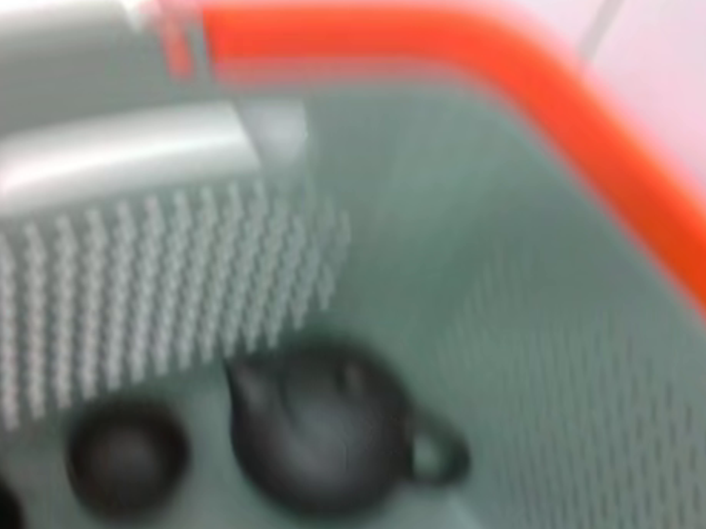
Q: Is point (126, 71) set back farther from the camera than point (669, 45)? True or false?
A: false
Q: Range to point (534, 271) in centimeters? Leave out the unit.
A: 35.3
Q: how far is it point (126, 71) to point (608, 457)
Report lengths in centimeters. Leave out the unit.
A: 21.9
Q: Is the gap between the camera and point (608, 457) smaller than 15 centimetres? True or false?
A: false
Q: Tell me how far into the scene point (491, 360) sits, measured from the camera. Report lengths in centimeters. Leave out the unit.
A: 38.8
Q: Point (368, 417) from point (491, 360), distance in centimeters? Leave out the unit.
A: 5.8
